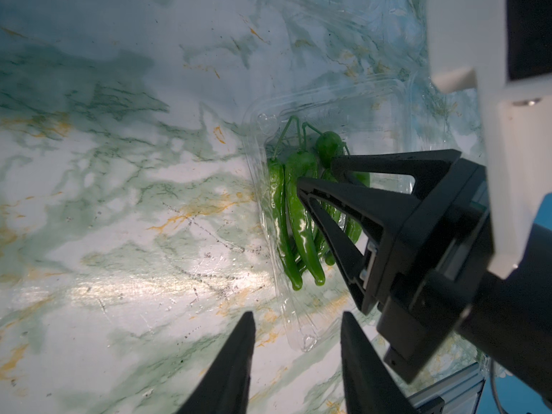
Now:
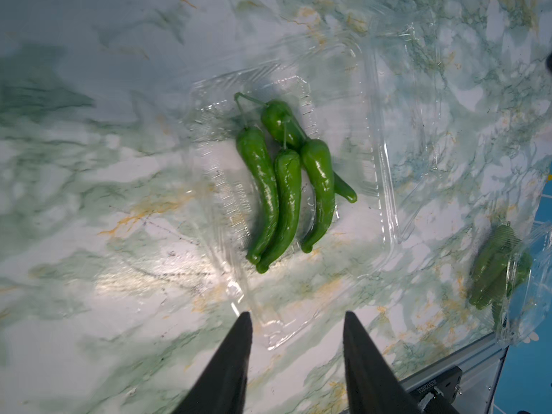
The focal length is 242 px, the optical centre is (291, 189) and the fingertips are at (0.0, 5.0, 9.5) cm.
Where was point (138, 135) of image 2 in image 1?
[199, 141]
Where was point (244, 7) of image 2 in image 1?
[300, 44]
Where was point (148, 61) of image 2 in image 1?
[218, 79]
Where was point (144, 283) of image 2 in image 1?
[179, 281]
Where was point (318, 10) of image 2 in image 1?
[356, 54]
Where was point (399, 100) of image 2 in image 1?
[413, 138]
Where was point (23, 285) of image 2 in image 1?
[73, 271]
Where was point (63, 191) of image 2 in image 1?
[126, 184]
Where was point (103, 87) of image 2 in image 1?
[178, 97]
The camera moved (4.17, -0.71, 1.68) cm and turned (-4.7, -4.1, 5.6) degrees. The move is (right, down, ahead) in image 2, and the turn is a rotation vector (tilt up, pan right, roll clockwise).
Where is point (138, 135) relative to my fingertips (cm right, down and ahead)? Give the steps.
Match in image 1: (199, 141)
Lens distortion: small
With the camera's turn undone = (199, 141) rotated by (4.7, 4.1, -5.6) degrees = (212, 130)
Parallax in x = 212 − 138 = 74 px
Pixels from centre = 212 − 291 = -79 px
Depth = (focal length × move right − pixels from centre × move ahead) ÷ parallax = (242 × 4.17 − (-79) × 1.68) ÷ 74 = (1009.14 − (-132.72)) ÷ 74 = 1141.86 ÷ 74 = 15.4 cm
Right of the camera ≈ -9.8 cm
Down from the camera ≈ -3.2 cm
From the fingertips = (right, down, depth) − fingertips = (-9.8, -3.2, 15.4) − (0.0, 5.0, 9.5) = (-9.8, -8.2, 5.9) cm
Between the fingers? no
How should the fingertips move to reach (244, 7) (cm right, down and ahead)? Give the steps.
Match in image 1: (300, 44)
Lens distortion: small
With the camera's turn undone = (300, 44) rotated by (4.7, 4.1, -5.6) degrees = (302, 14)
Parallax in x = 302 − 244 = 58 px
Pixels from centre = 302 − 291 = 11 px
Depth = (focal length × move right − pixels from centre × move ahead) ÷ parallax = (242 × 4.17 − 11 × 1.68) ÷ 58 = (1009.14 − 18.48) ÷ 58 = 990.66 ÷ 58 = 17.1 cm
Right of the camera ≈ -3.4 cm
Down from the camera ≈ -12.1 cm
From the fingertips = (right, down, depth) − fingertips = (-3.4, -12.1, 17.1) − (0.0, 5.0, 9.5) = (-3.4, -17.1, 7.6) cm
Between the fingers? no
